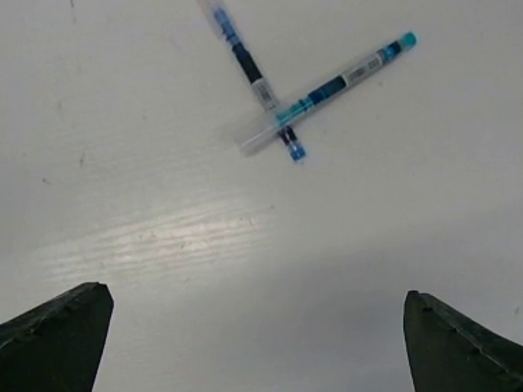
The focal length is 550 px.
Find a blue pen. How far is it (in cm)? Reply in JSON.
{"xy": [264, 128], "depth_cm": 36.2}
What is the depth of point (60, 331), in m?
0.12
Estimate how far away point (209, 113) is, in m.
0.36
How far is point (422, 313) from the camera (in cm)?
13.0
